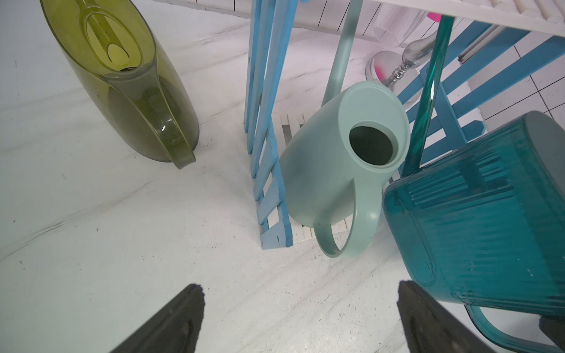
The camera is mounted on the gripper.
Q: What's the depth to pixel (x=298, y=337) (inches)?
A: Depth: 11.3 inches.
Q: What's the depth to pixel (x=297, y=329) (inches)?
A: Depth: 11.4 inches.
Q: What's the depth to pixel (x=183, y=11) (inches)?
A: Depth: 15.4 inches.
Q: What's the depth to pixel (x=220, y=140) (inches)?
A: Depth: 13.3 inches.
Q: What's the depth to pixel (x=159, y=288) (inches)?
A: Depth: 10.5 inches.
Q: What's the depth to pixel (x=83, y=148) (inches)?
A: Depth: 11.4 inches.
